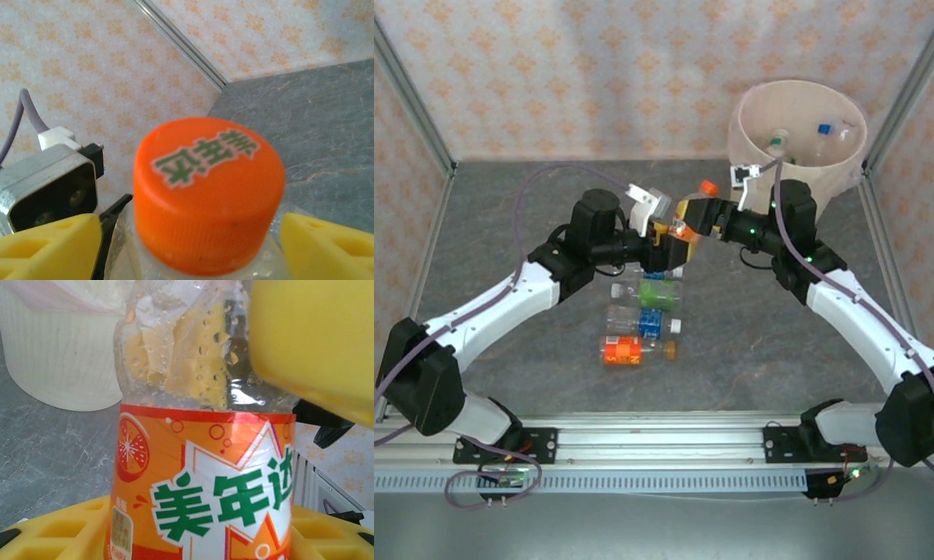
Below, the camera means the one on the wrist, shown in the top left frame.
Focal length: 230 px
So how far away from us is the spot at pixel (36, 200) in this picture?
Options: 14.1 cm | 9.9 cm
9.9 cm
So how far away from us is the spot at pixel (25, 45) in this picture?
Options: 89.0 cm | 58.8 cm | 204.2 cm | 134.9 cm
58.8 cm
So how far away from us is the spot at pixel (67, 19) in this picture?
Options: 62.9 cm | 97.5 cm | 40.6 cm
62.9 cm
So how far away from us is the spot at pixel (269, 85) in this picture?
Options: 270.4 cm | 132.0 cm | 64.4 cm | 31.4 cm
64.4 cm
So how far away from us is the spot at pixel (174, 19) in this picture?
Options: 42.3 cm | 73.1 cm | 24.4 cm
73.1 cm
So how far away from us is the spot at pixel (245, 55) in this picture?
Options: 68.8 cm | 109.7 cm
68.8 cm
